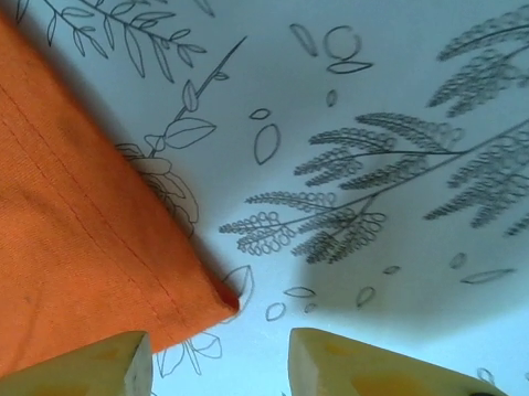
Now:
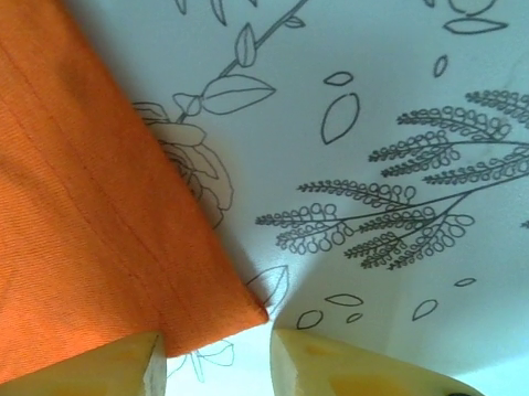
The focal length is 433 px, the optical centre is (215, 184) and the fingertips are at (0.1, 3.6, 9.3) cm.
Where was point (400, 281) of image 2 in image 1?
[340, 273]
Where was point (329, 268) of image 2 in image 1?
[282, 265]
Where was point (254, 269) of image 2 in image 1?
[225, 270]
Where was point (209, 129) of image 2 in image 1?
[173, 160]
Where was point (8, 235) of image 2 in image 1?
[37, 253]
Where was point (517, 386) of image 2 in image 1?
[459, 361]
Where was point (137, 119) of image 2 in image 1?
[119, 157]
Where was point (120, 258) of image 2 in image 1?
[120, 267]
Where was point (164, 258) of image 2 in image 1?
[152, 265]
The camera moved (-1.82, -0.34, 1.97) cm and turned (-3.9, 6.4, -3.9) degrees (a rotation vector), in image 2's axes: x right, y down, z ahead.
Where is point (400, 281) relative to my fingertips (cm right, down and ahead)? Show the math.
Match in image 1: (340, 273)
Lens distortion: small
Corrected for the turn = (340, 273) rotated by (3.9, -6.4, 3.9) degrees = (283, 247)
Disparity in x = 283 - 400 = -117 px
Pixels from centre = 283 - 215 = 68 px
Depth = (focal length × move right - pixels from centre × move ahead) / disparity = (433 × (-1.82) - 68 × 1.97) / (-117) = (-788.06 - 133.96) / (-117) = -922.02 / (-117) = 7.9 cm
Right of the camera = (x - centre x) × depth / focal length = (400 - 215) × 7.9 / 433 = 3.4 cm
Down from the camera = (y - centre y) × depth / focal length = (281 - 184) × 7.9 / 433 = 1.8 cm
Offset = (right, down, depth) - fingertips = (3.4, 1.8, 7.9) - (0.1, 3.6, 9.3) = (3.3, -1.8, -1.4) cm
Is that point where the fingertips would close? no
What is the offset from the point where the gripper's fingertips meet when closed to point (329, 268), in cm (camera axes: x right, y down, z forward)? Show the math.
Match in image 1: (282, 265)
Lens distortion: small
Corrected for the turn = (282, 265) rotated by (3.9, -6.4, 3.9) degrees = (228, 237)
Disparity in x = 228 - 329 = -101 px
Pixels from centre = 228 - 215 = 13 px
Depth = (focal length × move right - pixels from centre × move ahead) / disparity = (433 × (-1.82) - 13 × 1.97) / (-101) = (-788.06 - 25.61) / (-101) = -813.67 / (-101) = 8.1 cm
Right of the camera = (x - centre x) × depth / focal length = (329 - 215) × 8.1 / 433 = 2.1 cm
Down from the camera = (y - centre y) × depth / focal length = (268 - 184) × 8.1 / 433 = 1.6 cm
Offset = (right, down, depth) - fingertips = (2.1, 1.6, 8.1) - (0.1, 3.6, 9.3) = (2.0, -2.0, -1.2) cm
Is that point where the fingertips would close? no
